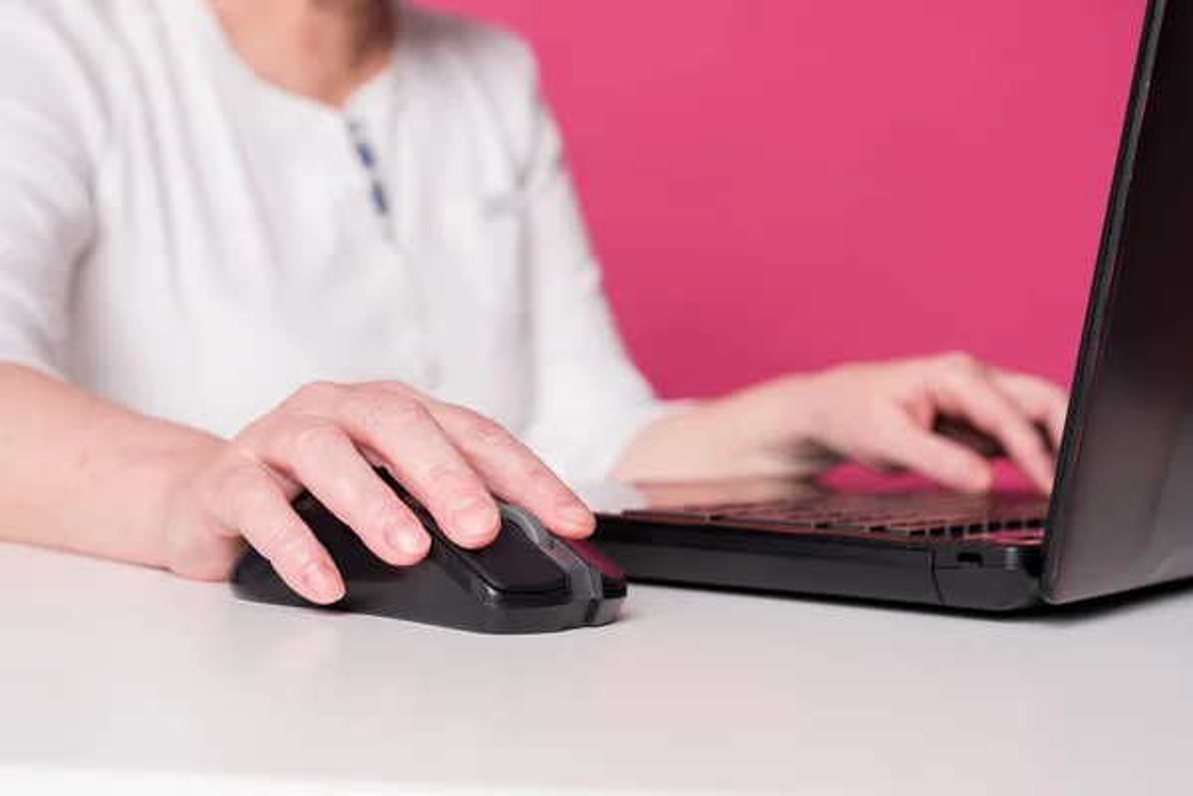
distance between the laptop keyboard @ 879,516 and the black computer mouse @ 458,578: 7 in
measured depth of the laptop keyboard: 33 in
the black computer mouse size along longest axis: 4 in
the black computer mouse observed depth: 28 in
